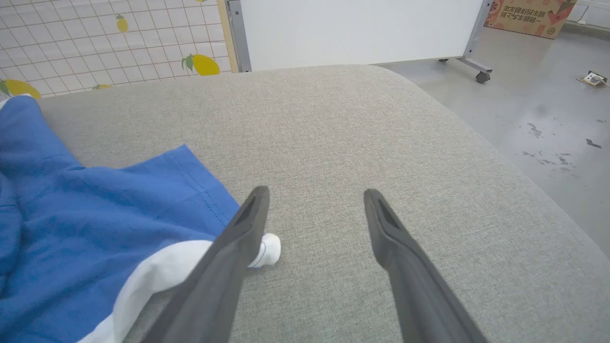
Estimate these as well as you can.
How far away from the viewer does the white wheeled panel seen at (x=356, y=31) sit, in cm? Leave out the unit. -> 103.6
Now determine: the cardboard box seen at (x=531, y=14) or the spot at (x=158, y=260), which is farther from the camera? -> cardboard box seen at (x=531, y=14)
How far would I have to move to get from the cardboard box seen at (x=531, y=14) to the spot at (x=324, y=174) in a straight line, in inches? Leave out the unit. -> 113.1
